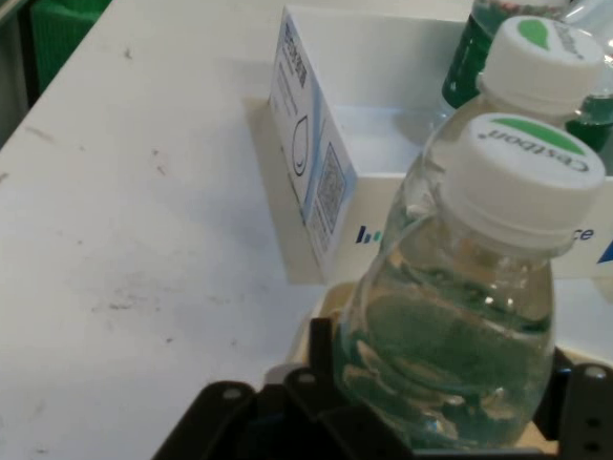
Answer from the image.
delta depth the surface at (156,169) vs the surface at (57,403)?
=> roughly 13.5 centimeters
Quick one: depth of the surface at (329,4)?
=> roughly 67.2 centimeters
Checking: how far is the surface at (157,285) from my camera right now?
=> roughly 34.9 centimeters
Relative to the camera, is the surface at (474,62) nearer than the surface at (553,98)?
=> nope
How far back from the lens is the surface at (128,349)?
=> roughly 31.6 centimeters
